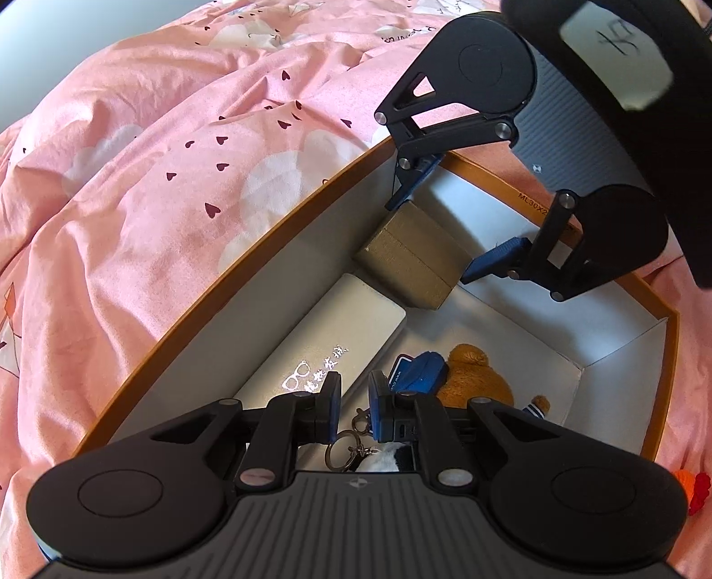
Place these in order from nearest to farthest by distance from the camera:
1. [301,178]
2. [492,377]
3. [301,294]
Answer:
[492,377], [301,294], [301,178]

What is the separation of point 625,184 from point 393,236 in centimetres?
13.6

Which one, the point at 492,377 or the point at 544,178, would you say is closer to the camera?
the point at 544,178

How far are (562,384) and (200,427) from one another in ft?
0.783

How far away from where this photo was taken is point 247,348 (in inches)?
6.75

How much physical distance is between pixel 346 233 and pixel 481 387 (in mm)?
112

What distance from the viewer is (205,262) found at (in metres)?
0.221

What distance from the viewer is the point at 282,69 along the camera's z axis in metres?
0.322

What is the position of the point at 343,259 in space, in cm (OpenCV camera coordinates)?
(-0.8, -1.9, 21.2)

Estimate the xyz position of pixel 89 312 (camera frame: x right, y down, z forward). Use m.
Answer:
(-0.202, 0.013, 0.201)

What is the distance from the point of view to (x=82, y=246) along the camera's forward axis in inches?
8.99

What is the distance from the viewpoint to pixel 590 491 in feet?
0.153

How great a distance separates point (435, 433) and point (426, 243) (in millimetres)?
146

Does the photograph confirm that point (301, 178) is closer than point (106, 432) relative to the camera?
No

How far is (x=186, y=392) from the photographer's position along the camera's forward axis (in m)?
0.140

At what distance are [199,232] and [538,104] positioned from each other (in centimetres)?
22.0

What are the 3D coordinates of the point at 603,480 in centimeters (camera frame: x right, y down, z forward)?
(5.1, 3.8, 4.8)

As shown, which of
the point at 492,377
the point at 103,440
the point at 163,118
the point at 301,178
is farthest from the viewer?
the point at 163,118

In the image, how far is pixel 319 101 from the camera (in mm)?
298

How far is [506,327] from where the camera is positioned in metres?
0.239

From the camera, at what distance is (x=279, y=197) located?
0.254 m

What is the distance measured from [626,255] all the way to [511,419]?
0.305ft

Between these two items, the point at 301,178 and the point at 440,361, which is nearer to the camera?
the point at 440,361
